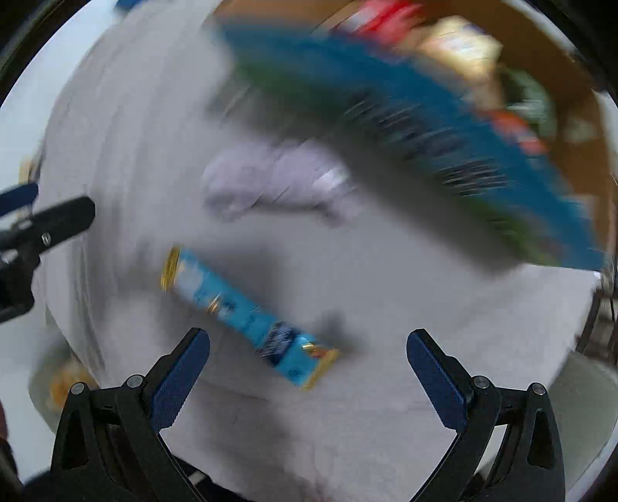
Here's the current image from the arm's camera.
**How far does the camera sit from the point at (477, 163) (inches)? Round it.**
Roughly 4 in

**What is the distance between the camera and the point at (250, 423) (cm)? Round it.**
Roughly 22 cm

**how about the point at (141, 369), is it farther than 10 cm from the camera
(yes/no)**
Yes

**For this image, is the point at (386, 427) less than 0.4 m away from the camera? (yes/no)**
Yes

